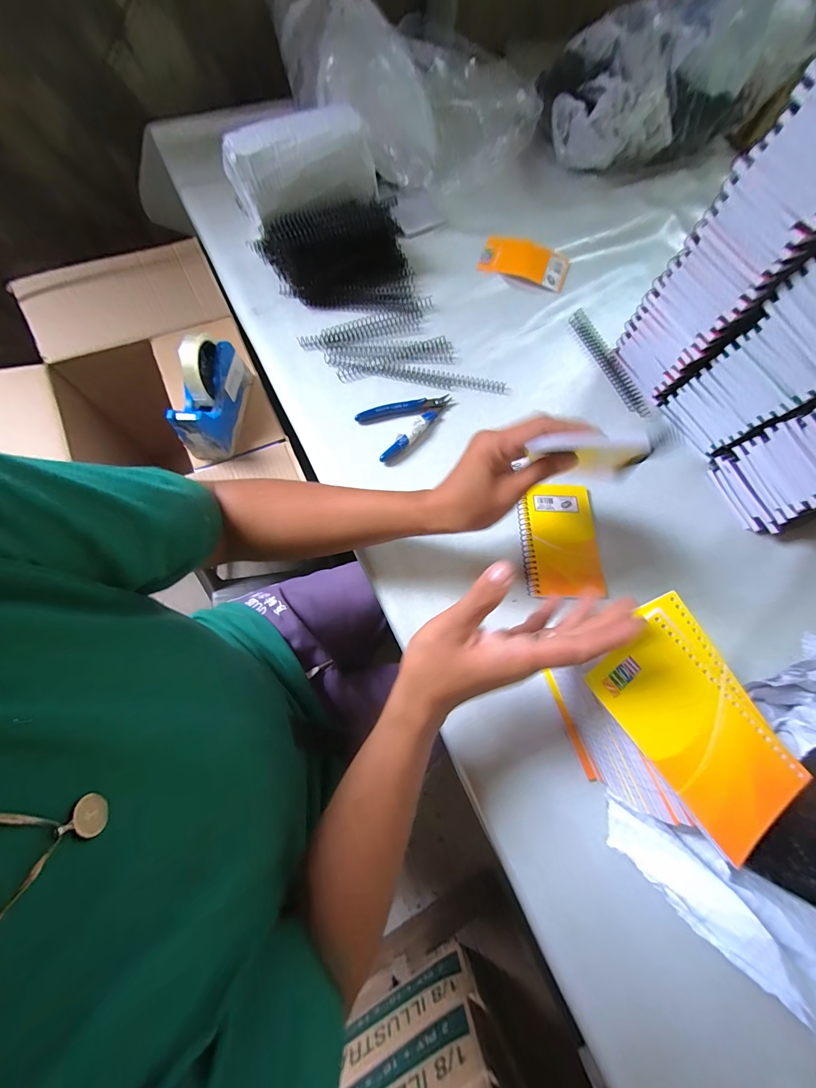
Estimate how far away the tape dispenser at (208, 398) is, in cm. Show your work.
Edges: (224, 340), (195, 458)
Physical size across the view: about 17.5 cm
Size in pixels = sqrt((224 - 195)^2 + (458 - 340)^2) = 122 px
Focal length: about 360 px
Distance from the camera = focal length * physical size / size in pixels = 360 * 17.5 / 122 = 51.6 cm
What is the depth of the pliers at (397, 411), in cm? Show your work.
Edges: (355, 419), (451, 397)
Physical size across the view: about 12.0 cm
Size in pixels = sqrt((451 - 355)^2 + (419 - 397)^2) = 98 px
Distance from the camera = focal length * physical size / size in pixels = 360 * 12.0 / 98 = 44.1 cm
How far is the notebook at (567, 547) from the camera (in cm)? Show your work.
Edges: (550, 484), (568, 597)
Physical size across the view: about 12.8 cm
Size in pixels = sqrt((568 - 550)^2 + (597 - 484)^2) = 114 px
Distance from the camera = focal length * physical size / size in pixels = 360 * 12.8 / 114 = 40.4 cm
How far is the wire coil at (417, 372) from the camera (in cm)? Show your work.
Edges: (332, 366), (505, 384)
Physical size across the view: about 22.7 cm
Size in pixels = sqrt((505 - 332)^2 + (384 - 366)^2) = 174 px
Distance from the camera = focal length * physical size / size in pixels = 360 * 22.7 / 174 = 47.0 cm
